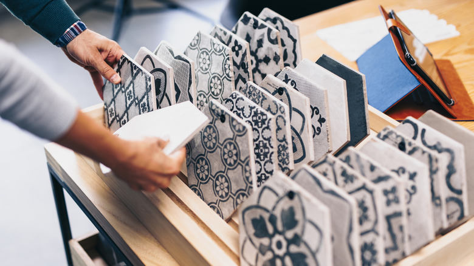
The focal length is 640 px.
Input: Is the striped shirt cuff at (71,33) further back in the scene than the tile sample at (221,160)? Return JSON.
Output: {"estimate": true}
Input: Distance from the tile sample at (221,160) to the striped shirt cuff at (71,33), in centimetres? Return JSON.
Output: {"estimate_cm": 42.2}
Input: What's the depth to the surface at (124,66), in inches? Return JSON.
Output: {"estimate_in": 46.4}
